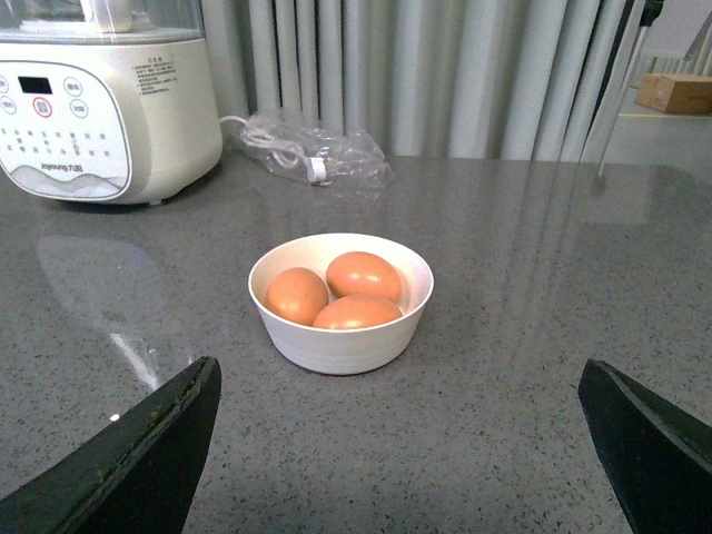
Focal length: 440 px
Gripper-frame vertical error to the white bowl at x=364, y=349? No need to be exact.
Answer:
You'd move 9 centimeters down.
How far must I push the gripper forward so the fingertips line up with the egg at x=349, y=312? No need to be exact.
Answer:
Still 14 centimeters.
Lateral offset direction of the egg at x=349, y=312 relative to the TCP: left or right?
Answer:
Left!
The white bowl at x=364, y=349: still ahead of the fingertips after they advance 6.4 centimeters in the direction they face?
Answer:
yes
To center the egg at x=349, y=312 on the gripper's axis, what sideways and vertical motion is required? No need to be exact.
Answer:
It's 1 centimeter left and 8 centimeters down.
